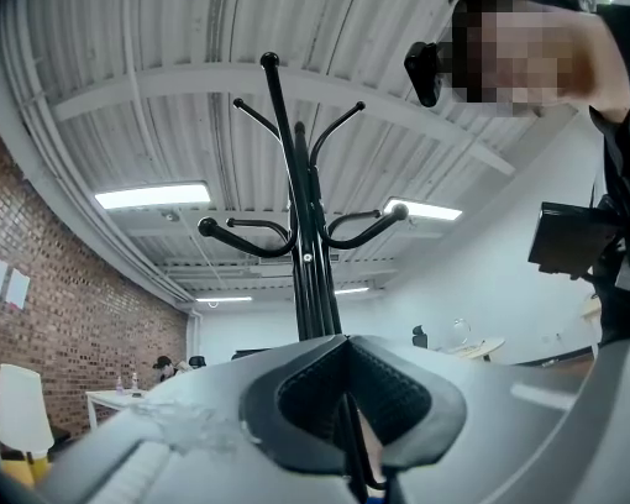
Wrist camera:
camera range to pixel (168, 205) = 1.6 meters
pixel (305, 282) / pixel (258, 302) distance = 4.7 meters
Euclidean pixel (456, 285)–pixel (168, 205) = 3.8 meters
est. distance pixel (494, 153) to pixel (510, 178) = 0.5 meters
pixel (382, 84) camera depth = 1.1 meters
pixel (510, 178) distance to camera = 1.5 meters
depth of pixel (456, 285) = 2.4 meters
